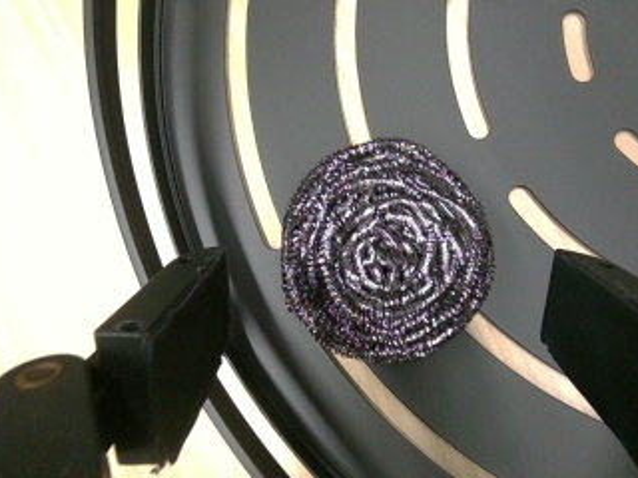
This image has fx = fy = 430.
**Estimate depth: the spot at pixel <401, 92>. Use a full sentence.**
The camera's distance to the spot at pixel <401, 92> comes out to 15.4 centimeters.

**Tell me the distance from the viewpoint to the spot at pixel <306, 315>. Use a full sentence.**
The camera is separated from the spot at pixel <306, 315> by 12.2 centimeters.

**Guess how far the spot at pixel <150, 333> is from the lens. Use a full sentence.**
Along the camera's viewing axis, the spot at pixel <150, 333> is 6.6 centimeters out.

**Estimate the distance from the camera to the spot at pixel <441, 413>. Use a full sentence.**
The spot at pixel <441, 413> is at a depth of 14.5 centimeters.

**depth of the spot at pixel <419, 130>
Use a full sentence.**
The estimated depth of the spot at pixel <419, 130> from the camera is 15.3 centimeters.

